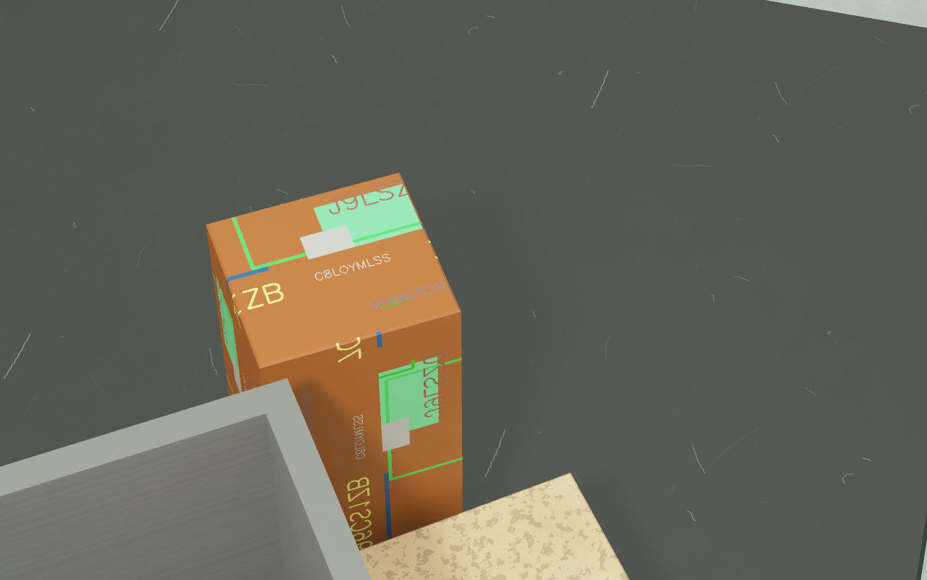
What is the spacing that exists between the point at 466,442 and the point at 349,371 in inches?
8.32

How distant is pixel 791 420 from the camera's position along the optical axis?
1.049 meters

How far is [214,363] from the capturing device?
1.068 metres

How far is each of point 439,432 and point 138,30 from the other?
1.265ft

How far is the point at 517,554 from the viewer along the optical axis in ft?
2.984

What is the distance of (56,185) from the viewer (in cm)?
113.2

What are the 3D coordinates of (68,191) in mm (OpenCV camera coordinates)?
(-183, -45, 1129)

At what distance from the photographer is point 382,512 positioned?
0.914m

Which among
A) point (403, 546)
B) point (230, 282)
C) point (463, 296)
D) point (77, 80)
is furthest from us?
point (77, 80)

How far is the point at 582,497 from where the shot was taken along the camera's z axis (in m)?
0.925

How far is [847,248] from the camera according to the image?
1.107 m

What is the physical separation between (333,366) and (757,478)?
0.872 ft

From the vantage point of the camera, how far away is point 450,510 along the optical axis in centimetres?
92.9

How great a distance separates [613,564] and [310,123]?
13.10 inches

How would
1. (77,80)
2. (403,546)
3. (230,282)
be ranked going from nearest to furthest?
(230,282)
(403,546)
(77,80)

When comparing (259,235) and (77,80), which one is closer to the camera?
(259,235)

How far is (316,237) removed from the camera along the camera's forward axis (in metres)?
0.853

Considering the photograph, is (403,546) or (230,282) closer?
(230,282)

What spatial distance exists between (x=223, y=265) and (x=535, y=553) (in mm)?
166

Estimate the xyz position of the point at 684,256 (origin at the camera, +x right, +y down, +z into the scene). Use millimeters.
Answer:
(100, -15, 1105)

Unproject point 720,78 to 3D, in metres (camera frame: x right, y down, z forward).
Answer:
(0.124, -0.102, 1.172)

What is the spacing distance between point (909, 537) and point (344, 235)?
0.993ft

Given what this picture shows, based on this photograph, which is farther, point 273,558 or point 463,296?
point 463,296
